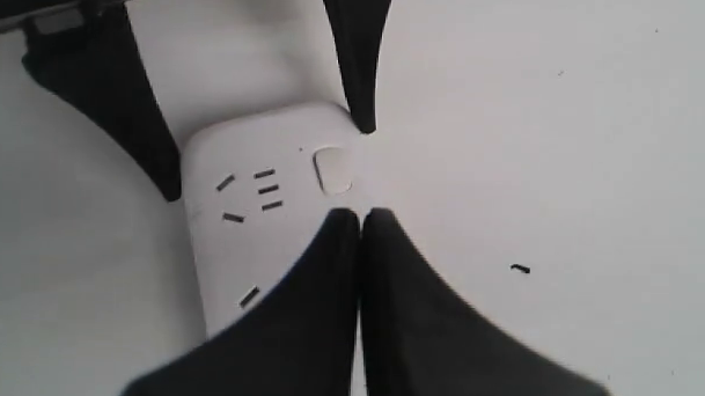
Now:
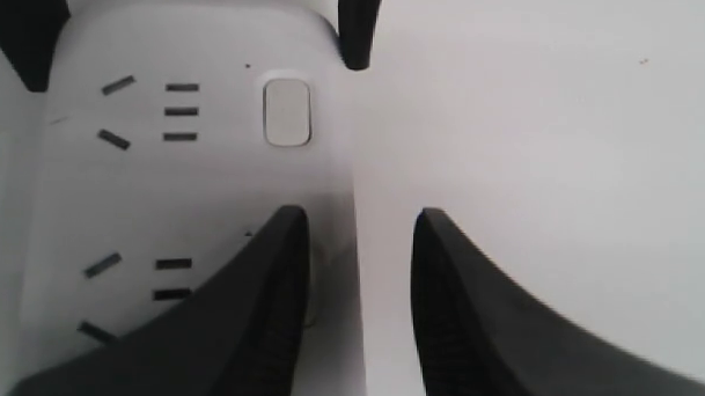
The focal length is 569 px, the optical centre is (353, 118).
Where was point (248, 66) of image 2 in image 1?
[301, 149]
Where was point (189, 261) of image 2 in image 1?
hidden
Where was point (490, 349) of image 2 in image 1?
on the gripper
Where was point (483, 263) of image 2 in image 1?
on the gripper
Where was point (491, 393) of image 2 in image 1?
on the gripper
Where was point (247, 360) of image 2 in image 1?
on the gripper
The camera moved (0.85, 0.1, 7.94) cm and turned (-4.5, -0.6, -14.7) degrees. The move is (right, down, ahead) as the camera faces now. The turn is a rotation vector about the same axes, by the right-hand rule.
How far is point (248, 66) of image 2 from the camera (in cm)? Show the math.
Match in image 1: (301, 149)
Lens distortion: small
With the camera's turn undone = (301, 149) rotated by (4.5, 0.6, 14.7) degrees = (307, 91)
Parallax in x = 307 - 248 = 59 px
Pixels from centre = 307 - 353 = -46 px
Depth = (focal length × move right - pixels from centre × move ahead) / parallax = (569 × 0.85 - (-46) × 7.94) / 59 = (483.65 - (-365.24)) / 59 = 848.89 / 59 = 14.4 cm
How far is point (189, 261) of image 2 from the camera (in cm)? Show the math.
Match in image 1: hidden, so can't triangulate
Depth ≈ 11.8 cm
